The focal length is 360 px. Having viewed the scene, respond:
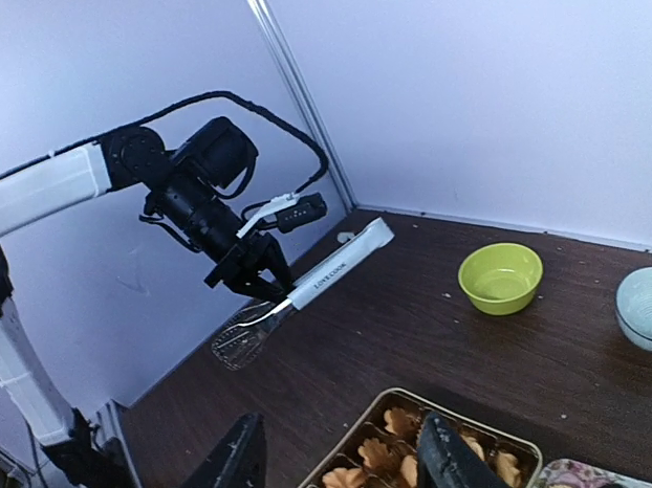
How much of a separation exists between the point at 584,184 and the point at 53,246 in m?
0.876

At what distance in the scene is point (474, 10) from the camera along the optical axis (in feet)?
1.293

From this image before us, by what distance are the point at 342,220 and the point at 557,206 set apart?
1.576ft

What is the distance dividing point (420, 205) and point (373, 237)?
412 millimetres

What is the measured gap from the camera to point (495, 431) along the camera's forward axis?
0.258m

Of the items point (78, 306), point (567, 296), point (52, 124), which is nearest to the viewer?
point (567, 296)

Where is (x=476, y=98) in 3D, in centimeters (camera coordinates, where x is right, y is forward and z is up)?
(23.3, 48.7, 22.6)

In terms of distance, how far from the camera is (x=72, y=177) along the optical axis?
0.289 meters

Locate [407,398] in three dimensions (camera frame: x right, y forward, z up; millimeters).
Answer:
(82, 335, -159)

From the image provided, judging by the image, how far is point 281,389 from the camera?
48.3 centimetres

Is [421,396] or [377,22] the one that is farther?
[377,22]

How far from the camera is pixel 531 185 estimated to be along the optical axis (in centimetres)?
50.5

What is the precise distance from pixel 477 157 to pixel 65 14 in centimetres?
78.0

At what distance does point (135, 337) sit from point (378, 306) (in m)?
0.472

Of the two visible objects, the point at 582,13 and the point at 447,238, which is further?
the point at 447,238

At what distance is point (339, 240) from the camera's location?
2.456 feet

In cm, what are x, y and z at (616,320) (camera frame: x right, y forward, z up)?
(35.4, 32.6, -9.6)

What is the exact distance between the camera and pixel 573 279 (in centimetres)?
40.8

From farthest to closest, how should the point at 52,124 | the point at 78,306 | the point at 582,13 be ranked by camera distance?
the point at 78,306
the point at 52,124
the point at 582,13

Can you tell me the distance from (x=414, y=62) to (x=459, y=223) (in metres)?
0.301

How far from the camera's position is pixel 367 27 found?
1.770 feet

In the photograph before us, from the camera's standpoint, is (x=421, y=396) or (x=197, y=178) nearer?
(x=197, y=178)

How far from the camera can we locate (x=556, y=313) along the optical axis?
15.11 inches
